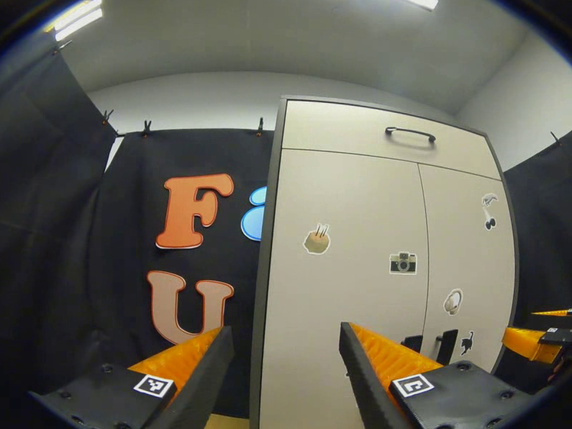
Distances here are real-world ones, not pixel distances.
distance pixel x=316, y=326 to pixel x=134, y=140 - 114.2cm
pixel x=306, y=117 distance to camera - 43.8cm
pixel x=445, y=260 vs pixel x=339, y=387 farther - Pixel x=445, y=260
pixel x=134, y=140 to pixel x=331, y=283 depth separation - 56.4cm
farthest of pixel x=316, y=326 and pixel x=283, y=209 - Pixel x=283, y=209
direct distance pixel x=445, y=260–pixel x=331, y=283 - 21.2cm
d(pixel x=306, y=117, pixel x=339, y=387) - 57.1cm
